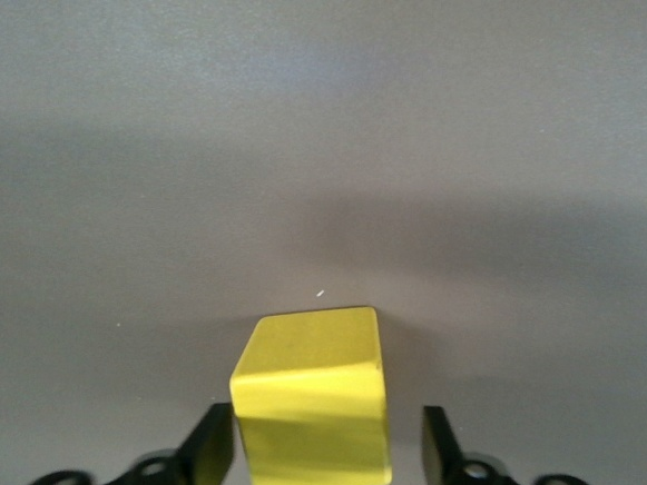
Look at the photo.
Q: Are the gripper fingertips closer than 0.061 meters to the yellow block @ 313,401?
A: yes
